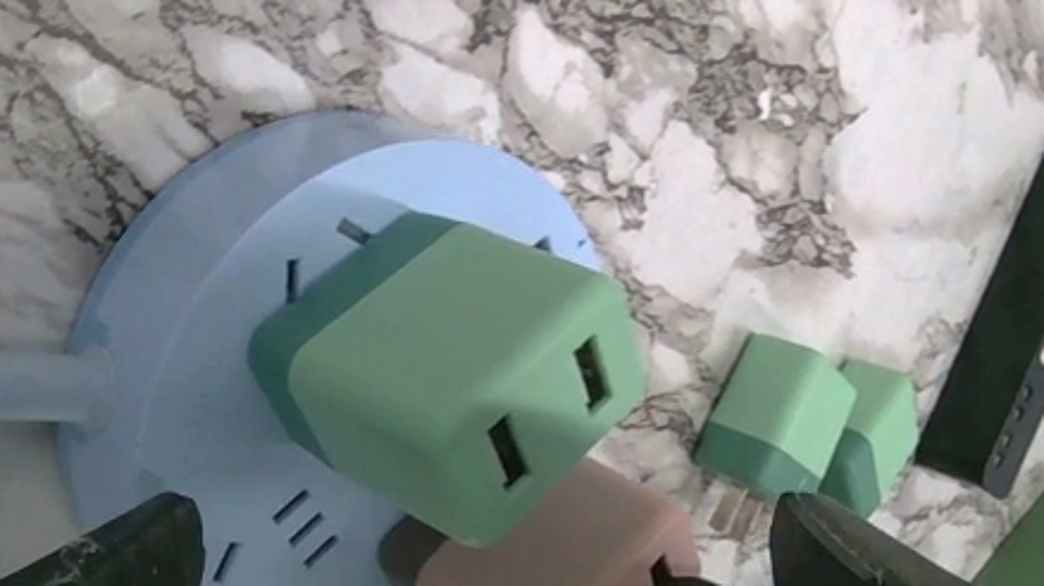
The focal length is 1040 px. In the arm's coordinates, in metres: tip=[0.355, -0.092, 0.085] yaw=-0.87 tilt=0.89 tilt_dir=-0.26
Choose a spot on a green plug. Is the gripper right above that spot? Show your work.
Green plug: at (444, 363)
Where the gripper would land: (478, 510)
Offset right in the image ≈ 0.002 m
Offset up in the image ≈ 0.019 m
Image right, in the arm's axes = (cos(yaw), sin(yaw)) = (cos(-0.87), sin(-0.87)) = (0.645, -0.764)
Image up, in the arm's axes = (-sin(yaw), cos(yaw)) = (0.764, 0.645)
Move = offset right × image right + offset up × image up = 0.002 × (0.645, -0.764) + 0.019 × (0.764, 0.645) = (0.016, 0.011) m
New position = tip + move = (0.355, -0.092) + (0.016, 0.011) = (0.371, -0.081) m
Distance to move = √(0.016² + 0.011²) = 0.019 m
Lined up (within 0.02 m)? 0.019 < 0.02, so yes
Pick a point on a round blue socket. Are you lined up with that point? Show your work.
Round blue socket: at (275, 206)
Where the gripper would land: (478, 510)
Offset right in the image ≈ -0.001 m
Offset up in the image ≈ 0.038 m
Image right, in the arm's axes = (cos(yaw), sin(yaw)) = (cos(-0.87), sin(-0.87)) = (0.645, -0.764)
Image up, in the arm's axes = (-sin(yaw), cos(yaw)) = (0.764, 0.645)
Move = offset right × image right + offset up × image up = -0.001 × (0.645, -0.764) + 0.038 × (0.764, 0.645) = (0.028, 0.025) m
New position = tip + move = (0.355, -0.092) + (0.028, 0.025) = (0.383, -0.067) m
Distance to move = √(0.028² + 0.025²) = 0.038 m
Lined up (within 0.02 m)? 0.038 ≥ 0.02, so no
